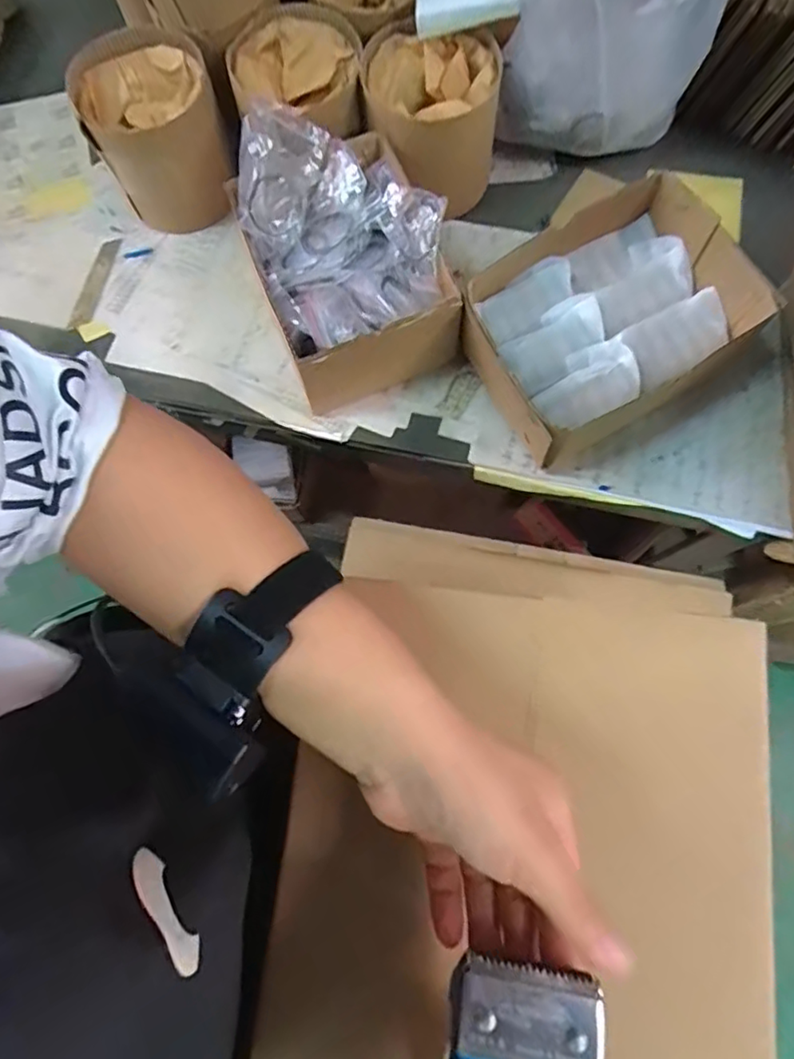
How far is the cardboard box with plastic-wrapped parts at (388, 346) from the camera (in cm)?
52.1
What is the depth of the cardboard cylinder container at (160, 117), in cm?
57.8
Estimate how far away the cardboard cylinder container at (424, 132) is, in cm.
55.1
